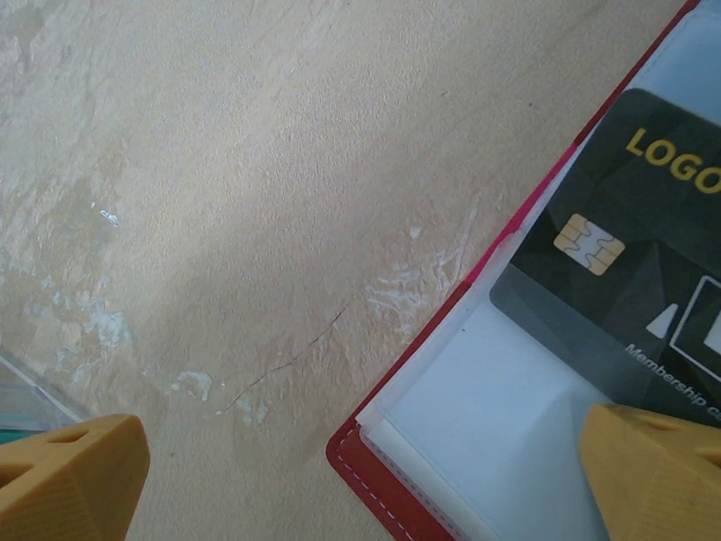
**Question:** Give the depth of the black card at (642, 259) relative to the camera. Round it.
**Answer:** About 3 inches

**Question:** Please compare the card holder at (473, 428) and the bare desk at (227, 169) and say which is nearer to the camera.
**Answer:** The card holder

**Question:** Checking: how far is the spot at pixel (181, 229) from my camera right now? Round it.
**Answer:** About 6 inches

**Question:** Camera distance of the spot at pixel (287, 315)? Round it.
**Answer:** About 5 inches

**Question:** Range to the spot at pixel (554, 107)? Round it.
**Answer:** About 5 inches

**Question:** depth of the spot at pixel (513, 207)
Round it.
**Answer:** About 5 inches

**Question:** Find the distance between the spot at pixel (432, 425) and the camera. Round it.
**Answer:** About 4 inches

